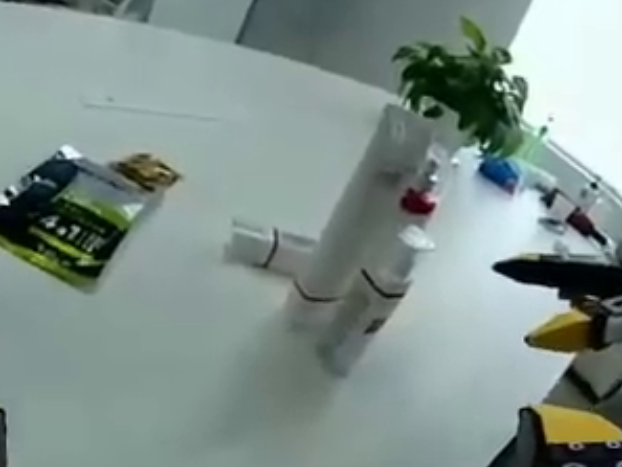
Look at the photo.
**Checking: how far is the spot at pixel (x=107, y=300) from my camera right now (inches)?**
11.1 in

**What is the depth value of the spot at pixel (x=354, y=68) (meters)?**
3.069 m

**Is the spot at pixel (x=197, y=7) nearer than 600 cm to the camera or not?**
yes

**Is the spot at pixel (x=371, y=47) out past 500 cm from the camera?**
no

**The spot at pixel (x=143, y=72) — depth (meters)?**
0.698 m

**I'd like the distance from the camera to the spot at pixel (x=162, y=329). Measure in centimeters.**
28.7 cm

